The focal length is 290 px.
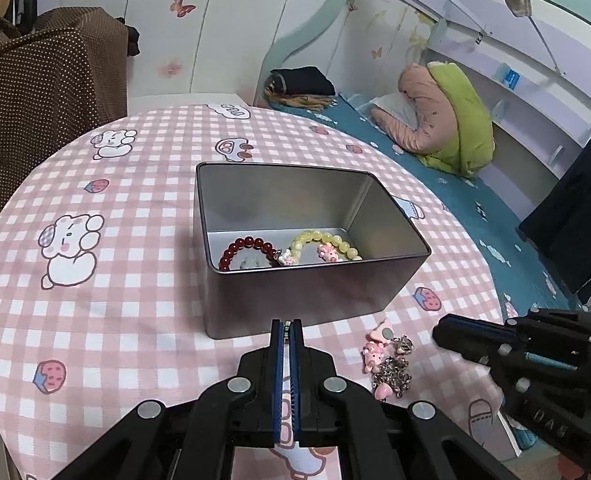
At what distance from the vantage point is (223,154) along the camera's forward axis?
0.320 m

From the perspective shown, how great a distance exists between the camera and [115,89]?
2.433 feet

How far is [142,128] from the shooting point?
0.330m

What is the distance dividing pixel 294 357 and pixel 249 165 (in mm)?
138

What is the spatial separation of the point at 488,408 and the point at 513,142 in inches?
68.11

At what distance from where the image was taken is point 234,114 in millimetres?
415

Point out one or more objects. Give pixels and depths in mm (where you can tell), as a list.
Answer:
- desk (99, 311): 152 mm
- charms (387, 367): 182 mm
- white wardrobe (211, 26): 1085 mm
- bed (448, 180): 1280 mm
- brown dotted bag (38, 96)
- round bench (136, 311): 162 mm

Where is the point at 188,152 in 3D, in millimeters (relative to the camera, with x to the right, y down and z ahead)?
(-123, -103, 308)

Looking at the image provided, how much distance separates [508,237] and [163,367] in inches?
56.77

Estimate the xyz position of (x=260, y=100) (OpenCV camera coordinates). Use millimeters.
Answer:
(-186, -769, 1444)

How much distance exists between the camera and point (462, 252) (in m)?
0.317

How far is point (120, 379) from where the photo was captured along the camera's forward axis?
0.127 m

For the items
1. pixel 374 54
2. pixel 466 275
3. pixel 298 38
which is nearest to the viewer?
pixel 466 275

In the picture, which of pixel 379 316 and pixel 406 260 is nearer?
pixel 406 260

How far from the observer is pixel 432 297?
245 millimetres

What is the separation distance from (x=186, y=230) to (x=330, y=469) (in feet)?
0.665

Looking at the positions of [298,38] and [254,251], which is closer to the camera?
[254,251]

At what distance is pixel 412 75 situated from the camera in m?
1.303
